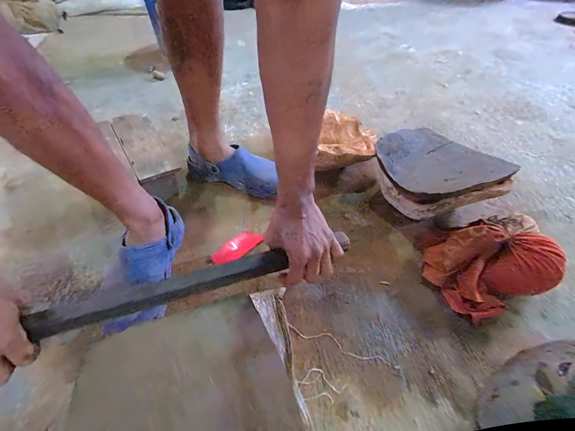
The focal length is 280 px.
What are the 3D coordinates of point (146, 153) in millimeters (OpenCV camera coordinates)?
(-333, -144, 654)

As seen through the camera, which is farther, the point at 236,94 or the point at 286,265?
the point at 236,94

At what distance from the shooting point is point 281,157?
1.219 feet

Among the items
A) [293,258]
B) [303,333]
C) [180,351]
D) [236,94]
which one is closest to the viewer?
[180,351]

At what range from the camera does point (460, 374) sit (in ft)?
1.45

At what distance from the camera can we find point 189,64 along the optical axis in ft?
1.63

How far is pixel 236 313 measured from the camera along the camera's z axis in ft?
1.28

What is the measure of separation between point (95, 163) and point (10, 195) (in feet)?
1.48

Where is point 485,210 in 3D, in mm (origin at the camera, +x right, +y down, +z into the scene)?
(459, -10, 665)

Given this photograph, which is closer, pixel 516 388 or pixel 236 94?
pixel 516 388

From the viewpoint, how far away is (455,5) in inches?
71.00

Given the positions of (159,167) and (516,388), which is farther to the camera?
(159,167)

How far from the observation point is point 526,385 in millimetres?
421

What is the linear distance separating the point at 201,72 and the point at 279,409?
1.763 ft

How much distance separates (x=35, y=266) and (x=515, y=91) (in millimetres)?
1545

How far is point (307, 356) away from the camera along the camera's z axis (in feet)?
1.47

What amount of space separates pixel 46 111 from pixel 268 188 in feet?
1.38

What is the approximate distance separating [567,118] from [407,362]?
1.02 m

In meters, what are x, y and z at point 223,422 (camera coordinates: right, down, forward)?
(-0.072, 0.235, 0.313)

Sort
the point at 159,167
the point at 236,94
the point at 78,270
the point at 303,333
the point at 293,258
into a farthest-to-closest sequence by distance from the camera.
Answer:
the point at 236,94 > the point at 159,167 > the point at 78,270 > the point at 303,333 > the point at 293,258

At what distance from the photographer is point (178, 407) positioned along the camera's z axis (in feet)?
1.04

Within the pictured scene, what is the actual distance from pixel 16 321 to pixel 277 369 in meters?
0.32

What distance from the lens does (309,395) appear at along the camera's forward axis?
41.5 centimetres
